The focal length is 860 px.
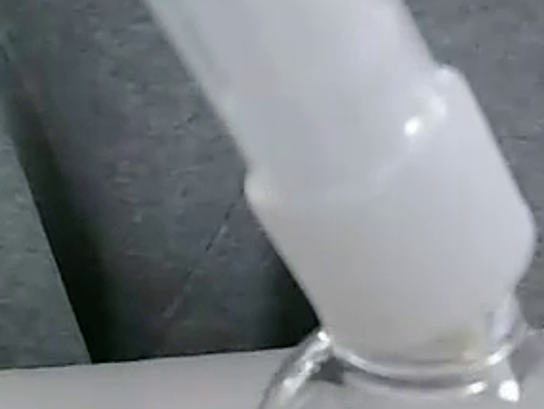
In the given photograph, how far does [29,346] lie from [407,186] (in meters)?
0.34

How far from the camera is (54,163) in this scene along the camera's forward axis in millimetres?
385

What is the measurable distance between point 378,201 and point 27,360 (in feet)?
1.13

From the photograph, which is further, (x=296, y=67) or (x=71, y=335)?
(x=71, y=335)

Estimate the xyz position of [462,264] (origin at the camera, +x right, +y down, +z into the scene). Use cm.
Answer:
(1.9, 0.6, 8.7)

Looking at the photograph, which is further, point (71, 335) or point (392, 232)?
point (71, 335)

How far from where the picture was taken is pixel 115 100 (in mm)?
359

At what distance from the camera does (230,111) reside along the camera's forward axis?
0.09 m

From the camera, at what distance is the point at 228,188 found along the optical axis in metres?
0.37

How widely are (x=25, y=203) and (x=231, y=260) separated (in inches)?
3.45

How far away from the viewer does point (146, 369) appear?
38.7 centimetres

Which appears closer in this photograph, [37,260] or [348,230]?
[348,230]

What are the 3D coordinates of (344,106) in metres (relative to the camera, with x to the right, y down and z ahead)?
(0.007, -0.009, 0.082)

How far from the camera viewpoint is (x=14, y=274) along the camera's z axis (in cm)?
38.8

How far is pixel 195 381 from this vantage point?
37.7cm

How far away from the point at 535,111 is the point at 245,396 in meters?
0.17

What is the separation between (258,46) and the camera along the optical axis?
0.08 m

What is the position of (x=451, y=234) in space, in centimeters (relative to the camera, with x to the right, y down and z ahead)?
(1.8, 0.3, 8.6)

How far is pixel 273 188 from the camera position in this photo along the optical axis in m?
0.09

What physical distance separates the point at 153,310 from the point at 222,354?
39mm

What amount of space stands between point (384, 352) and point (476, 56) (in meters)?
0.26
